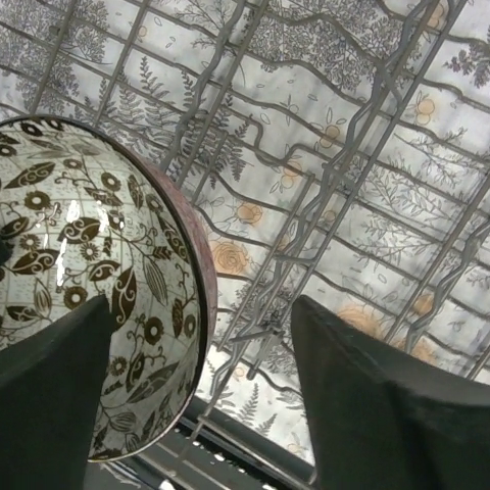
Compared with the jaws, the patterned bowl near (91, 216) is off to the left.
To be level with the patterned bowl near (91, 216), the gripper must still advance 5 cm.
